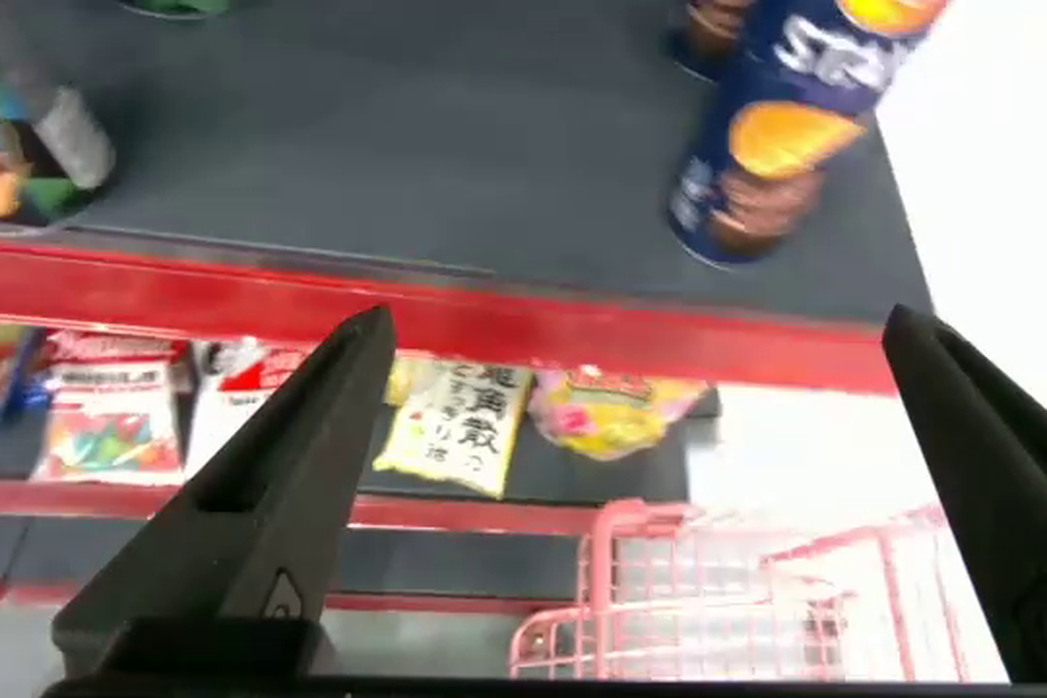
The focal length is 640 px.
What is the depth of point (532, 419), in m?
0.706
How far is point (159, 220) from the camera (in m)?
0.278
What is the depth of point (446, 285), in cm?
29.3
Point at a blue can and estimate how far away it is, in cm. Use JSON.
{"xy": [824, 49], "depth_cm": 22.0}
